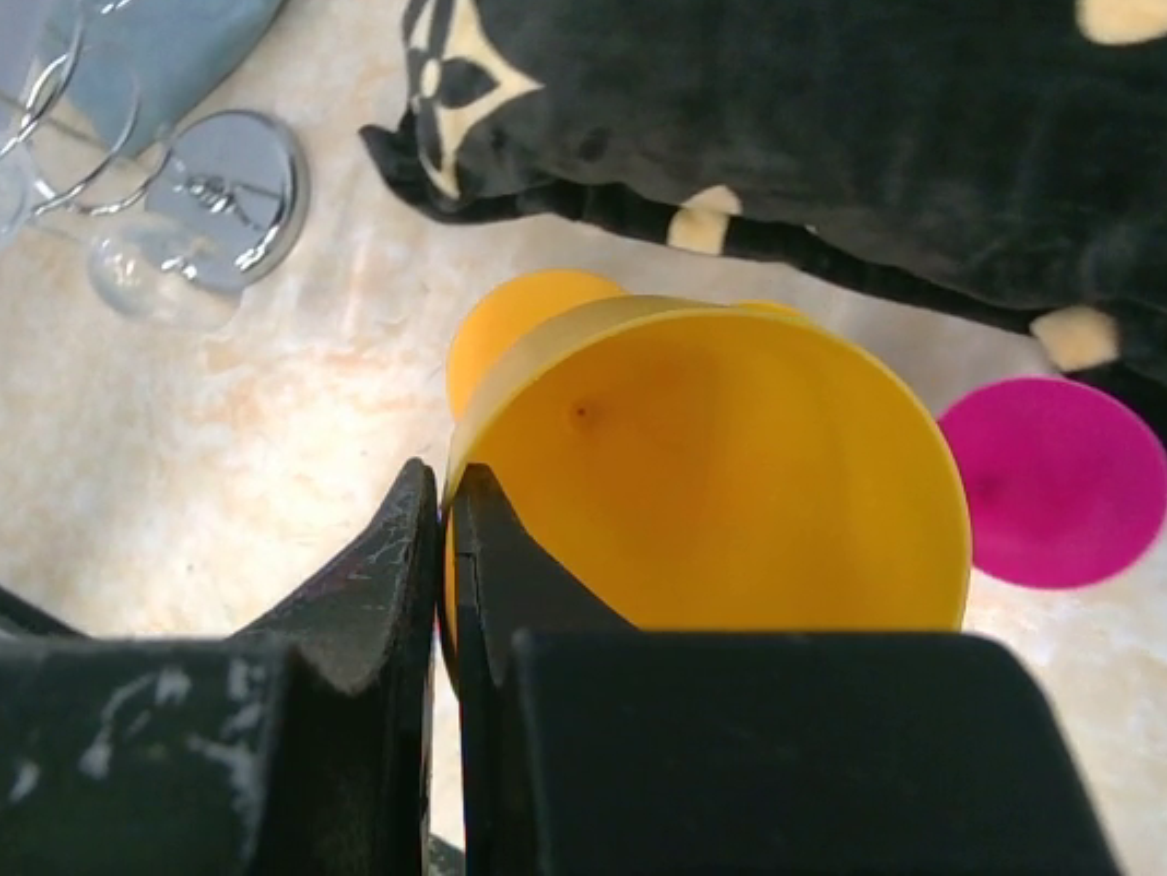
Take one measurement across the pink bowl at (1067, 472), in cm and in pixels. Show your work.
True size ≈ 7.8 cm
Edge pixels: (1040, 379), (1089, 583)
Size in pixels = √((1089 - 1040)² + (583 - 379)²) = 210 px
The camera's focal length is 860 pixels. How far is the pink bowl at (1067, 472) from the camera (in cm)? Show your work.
Distance = focal length · true size / size in pixels = 860 · 7.8 / 210 = 31.9 cm
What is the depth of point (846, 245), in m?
0.469
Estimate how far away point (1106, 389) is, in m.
0.442
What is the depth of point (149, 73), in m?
0.697
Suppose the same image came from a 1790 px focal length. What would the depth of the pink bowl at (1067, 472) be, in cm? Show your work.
Distance = focal length · true size / size in pixels = 1790 · 7.8 / 210 = 66.5 cm
